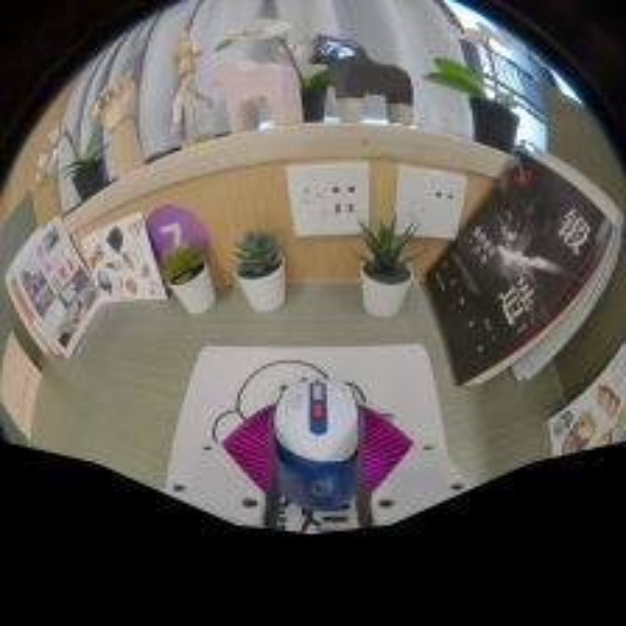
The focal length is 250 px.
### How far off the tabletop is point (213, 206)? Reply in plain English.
It's 13 centimetres up.

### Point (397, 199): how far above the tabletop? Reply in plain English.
Its height is 12 centimetres.

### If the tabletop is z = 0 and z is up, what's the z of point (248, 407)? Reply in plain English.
It's 0 centimetres up.

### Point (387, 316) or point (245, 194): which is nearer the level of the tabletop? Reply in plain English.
Point (387, 316) is lower.

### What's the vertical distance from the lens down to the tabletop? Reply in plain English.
It's 22 centimetres up.

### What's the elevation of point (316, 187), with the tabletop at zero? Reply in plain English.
It's 14 centimetres up.

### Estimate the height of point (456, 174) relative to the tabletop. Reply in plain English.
Its height is 16 centimetres.

